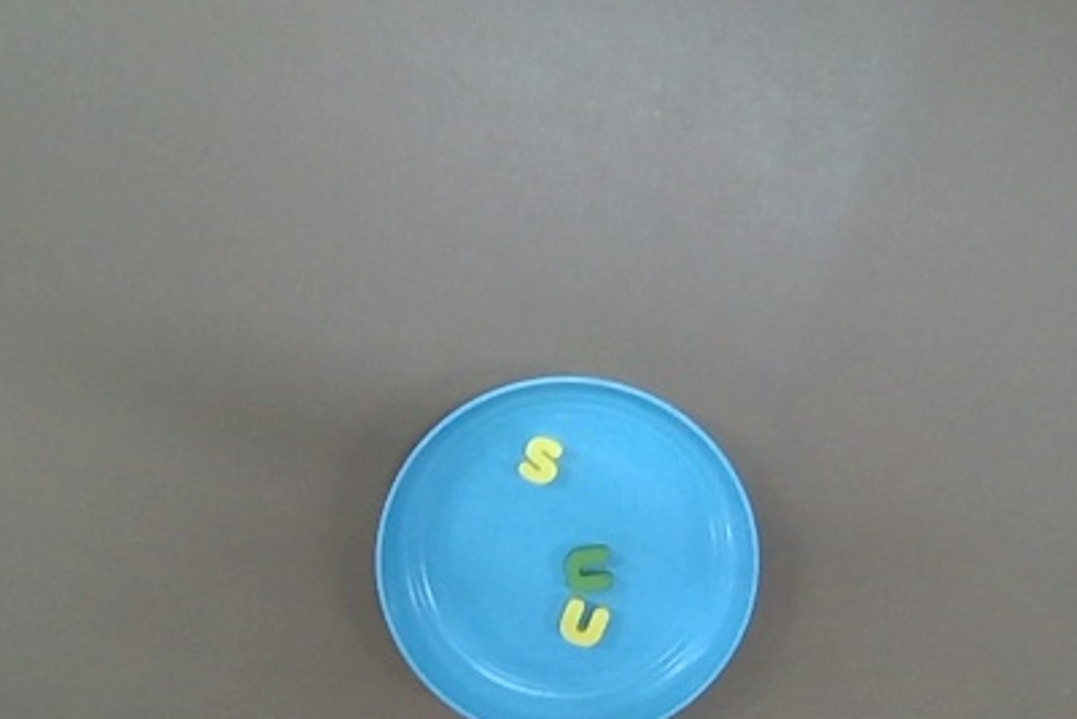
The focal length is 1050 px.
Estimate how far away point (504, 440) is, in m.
0.544
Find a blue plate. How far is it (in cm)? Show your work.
Pixel: (566, 531)
Opposite edges: (378, 561), (757, 561)
Size in pixels = 757 - 378 = 379 px
Actual size ~ 19.6 cm
Depth = focal length * actual size / size in pixels = 1050 * 19.6 / 379 = 54.3 cm
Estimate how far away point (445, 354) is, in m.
0.544
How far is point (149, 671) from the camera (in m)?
0.574
